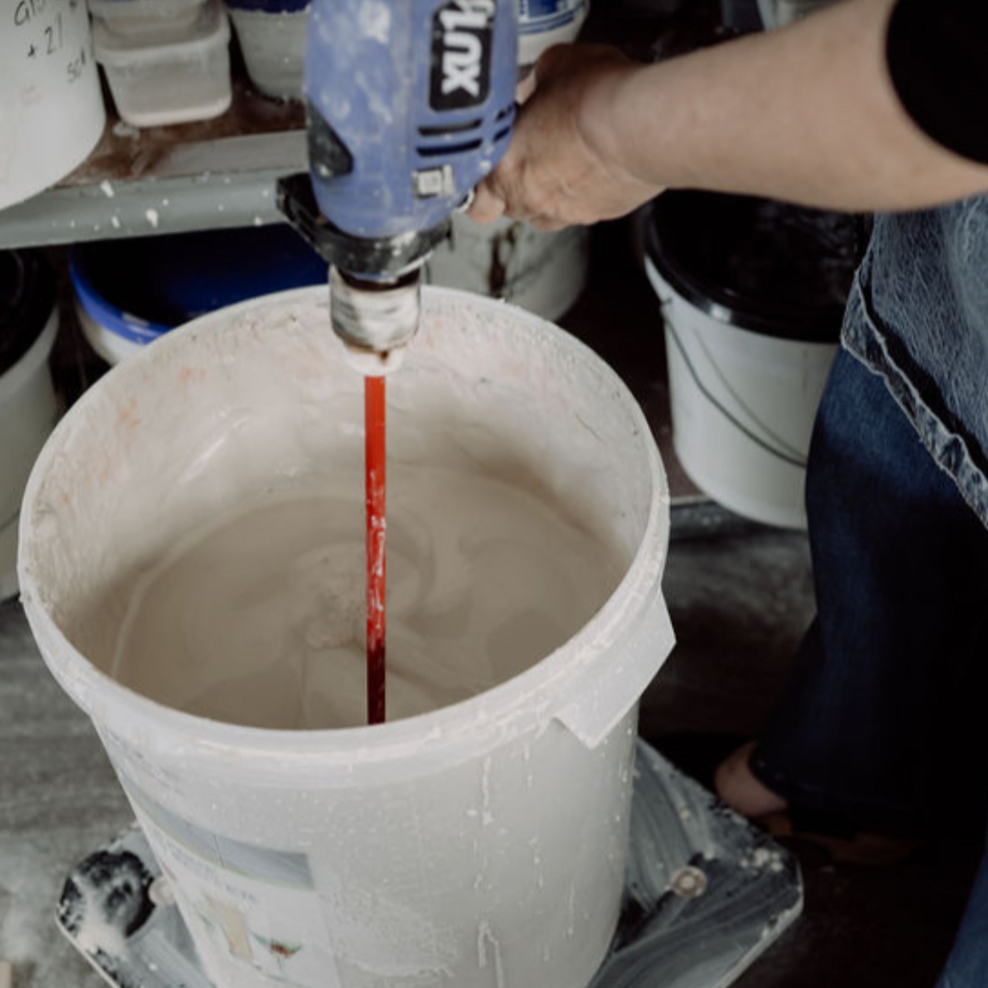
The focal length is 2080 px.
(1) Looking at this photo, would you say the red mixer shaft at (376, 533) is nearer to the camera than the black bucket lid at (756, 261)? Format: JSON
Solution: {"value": true}
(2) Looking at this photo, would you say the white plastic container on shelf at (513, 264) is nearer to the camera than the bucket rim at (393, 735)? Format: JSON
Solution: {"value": false}
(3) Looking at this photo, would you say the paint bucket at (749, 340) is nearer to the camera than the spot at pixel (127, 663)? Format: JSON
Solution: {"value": false}
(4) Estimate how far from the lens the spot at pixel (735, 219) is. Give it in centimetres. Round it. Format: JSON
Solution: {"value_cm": 198}
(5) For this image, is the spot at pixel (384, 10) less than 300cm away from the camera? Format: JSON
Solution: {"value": true}
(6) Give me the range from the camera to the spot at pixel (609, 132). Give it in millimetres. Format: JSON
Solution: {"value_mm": 1238}
